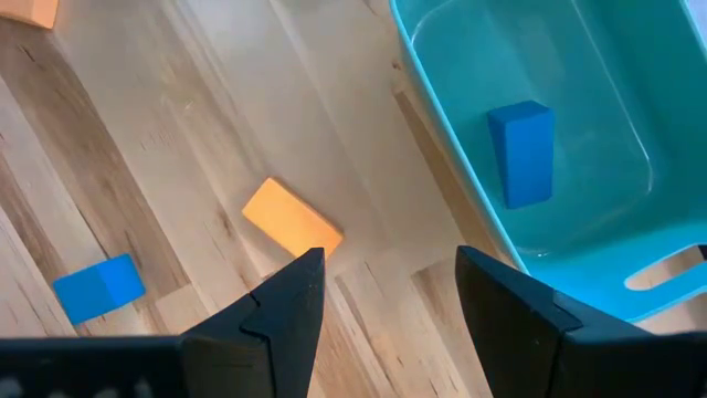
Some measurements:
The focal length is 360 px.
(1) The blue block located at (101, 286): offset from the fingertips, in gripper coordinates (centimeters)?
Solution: left by 16.6 cm, down by 6.8 cm and forward by 8.6 cm
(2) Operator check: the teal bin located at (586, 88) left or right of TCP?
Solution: right
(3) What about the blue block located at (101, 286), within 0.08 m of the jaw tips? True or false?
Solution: false
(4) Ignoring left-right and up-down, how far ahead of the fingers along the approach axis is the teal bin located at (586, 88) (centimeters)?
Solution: 14.8 cm
